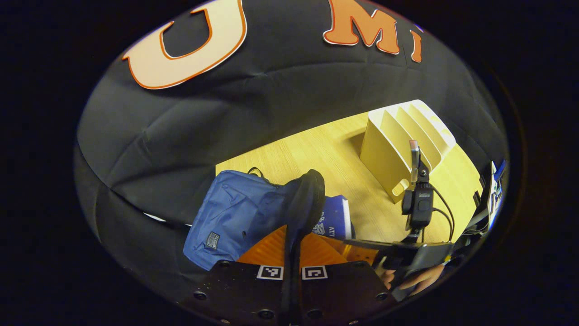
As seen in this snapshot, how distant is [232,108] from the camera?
0.360 m

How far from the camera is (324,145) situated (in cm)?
54.9

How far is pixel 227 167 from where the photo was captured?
0.573 metres

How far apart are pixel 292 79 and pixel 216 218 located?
454mm

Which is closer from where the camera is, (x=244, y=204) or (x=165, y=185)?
(x=244, y=204)

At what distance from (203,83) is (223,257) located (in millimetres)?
460

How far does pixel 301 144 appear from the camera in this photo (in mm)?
572

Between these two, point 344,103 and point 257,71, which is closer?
point 257,71

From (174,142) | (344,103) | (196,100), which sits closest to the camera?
(196,100)

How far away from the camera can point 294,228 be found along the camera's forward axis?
0.125 meters

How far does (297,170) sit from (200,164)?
1.280 feet

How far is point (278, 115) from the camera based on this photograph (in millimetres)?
453

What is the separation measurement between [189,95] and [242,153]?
1.177 ft

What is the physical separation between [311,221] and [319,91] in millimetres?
438

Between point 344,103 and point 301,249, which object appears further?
point 344,103

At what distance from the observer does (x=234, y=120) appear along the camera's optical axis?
0.407 metres

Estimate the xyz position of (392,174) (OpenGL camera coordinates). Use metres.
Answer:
(0.283, -0.022, -0.321)

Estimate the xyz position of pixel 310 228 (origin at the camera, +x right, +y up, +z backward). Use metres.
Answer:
(0.020, -0.066, -0.125)

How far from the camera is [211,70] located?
226mm

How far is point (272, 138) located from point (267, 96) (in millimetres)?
226

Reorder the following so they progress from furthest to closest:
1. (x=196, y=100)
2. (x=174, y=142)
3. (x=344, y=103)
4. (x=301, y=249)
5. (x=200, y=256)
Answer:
1. (x=344, y=103)
2. (x=174, y=142)
3. (x=196, y=100)
4. (x=200, y=256)
5. (x=301, y=249)

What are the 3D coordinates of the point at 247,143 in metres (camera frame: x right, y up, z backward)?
(-0.161, 0.103, -0.541)

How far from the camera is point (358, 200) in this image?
394 mm
